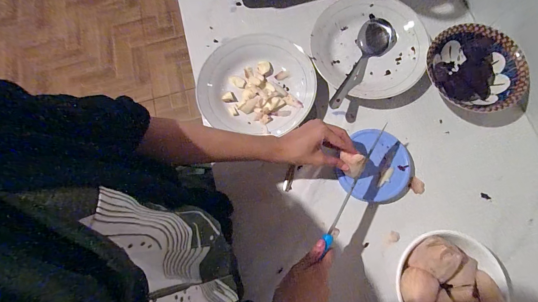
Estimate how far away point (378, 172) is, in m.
0.46
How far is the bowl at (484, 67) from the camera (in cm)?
50.0
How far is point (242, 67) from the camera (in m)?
0.49
